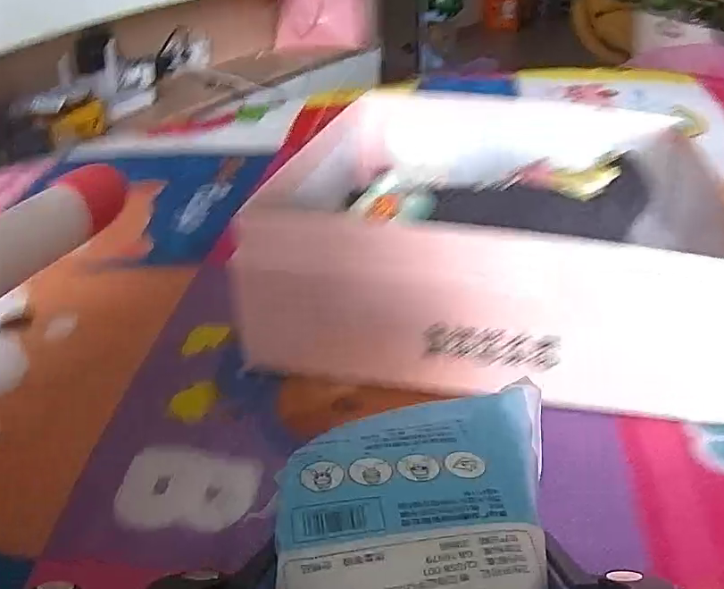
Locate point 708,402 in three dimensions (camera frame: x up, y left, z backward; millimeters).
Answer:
(-37, -128, -221)

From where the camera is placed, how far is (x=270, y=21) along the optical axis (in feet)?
7.406

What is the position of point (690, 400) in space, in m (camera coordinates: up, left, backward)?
(-0.037, -0.121, -0.223)

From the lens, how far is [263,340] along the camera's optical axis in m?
0.258

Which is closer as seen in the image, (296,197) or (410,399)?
(410,399)

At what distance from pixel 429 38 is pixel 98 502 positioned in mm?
2963

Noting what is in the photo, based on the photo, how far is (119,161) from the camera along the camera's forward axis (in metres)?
0.507

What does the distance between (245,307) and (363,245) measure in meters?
0.055

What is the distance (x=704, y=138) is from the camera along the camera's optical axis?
51.3cm

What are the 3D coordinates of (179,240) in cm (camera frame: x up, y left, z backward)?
(3.3, 10.7, -38.1)

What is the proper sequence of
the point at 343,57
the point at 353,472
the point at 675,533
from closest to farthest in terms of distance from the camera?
the point at 353,472 → the point at 675,533 → the point at 343,57

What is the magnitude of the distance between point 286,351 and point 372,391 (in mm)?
37

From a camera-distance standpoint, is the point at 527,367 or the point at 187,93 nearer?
the point at 527,367

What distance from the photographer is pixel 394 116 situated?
389 millimetres

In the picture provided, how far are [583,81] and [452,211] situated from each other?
45.3 cm

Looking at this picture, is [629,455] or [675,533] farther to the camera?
[629,455]

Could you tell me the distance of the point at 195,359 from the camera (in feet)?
0.907

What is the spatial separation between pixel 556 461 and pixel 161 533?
0.135 metres

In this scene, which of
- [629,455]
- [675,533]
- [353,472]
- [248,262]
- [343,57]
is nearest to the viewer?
[353,472]

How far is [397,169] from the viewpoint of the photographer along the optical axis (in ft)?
1.317

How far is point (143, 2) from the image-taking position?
1449 mm

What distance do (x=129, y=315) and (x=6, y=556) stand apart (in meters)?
0.145

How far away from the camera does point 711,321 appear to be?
20.7cm
